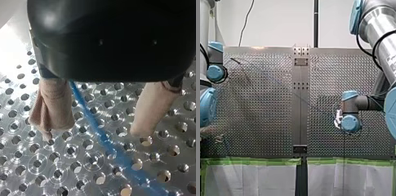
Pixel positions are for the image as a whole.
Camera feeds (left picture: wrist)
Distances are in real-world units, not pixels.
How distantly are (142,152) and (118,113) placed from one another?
0.04 m

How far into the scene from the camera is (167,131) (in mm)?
187

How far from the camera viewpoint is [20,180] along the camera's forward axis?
0.18 m

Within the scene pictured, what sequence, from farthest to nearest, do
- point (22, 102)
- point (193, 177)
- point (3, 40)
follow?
point (3, 40), point (22, 102), point (193, 177)

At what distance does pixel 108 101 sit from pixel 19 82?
93 millimetres

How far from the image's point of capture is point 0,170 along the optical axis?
192mm

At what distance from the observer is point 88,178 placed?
176 millimetres

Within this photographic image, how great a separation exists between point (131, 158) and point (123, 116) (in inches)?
1.40

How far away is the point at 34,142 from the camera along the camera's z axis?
201mm

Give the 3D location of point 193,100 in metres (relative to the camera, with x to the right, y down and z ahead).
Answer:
(0.075, 0.002, 0.198)

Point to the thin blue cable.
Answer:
[122, 159]

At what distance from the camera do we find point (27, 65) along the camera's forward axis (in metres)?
0.26

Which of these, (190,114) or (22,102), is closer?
(190,114)

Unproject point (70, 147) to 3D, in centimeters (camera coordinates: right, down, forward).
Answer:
(-2.1, 3.9, 19.3)

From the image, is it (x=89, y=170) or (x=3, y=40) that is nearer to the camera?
(x=89, y=170)

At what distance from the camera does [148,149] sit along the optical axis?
0.18 meters

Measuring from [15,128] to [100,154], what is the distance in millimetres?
79

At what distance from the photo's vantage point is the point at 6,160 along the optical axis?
196mm
